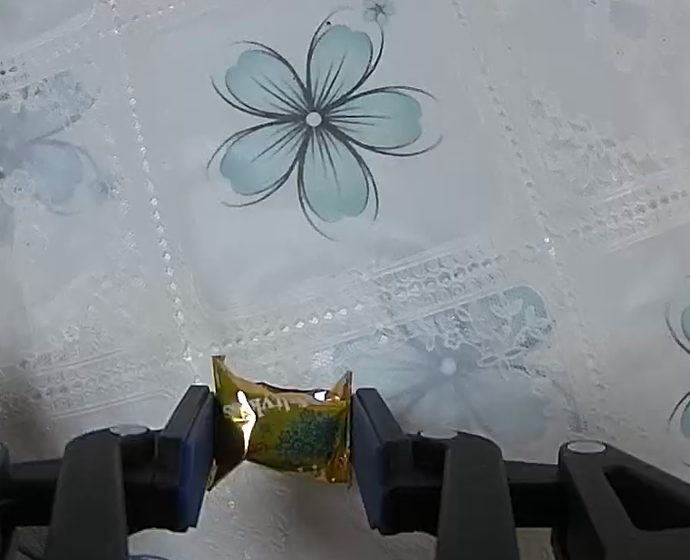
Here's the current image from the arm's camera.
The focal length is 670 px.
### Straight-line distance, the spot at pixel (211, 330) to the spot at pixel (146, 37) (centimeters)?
11.6 centimeters

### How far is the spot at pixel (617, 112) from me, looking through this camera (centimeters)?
22.1 centimeters

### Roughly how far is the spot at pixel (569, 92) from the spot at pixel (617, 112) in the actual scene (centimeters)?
1.9 centimeters

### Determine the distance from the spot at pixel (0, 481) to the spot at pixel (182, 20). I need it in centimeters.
20.6 centimeters

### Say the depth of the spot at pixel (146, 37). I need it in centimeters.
24.1 centimeters

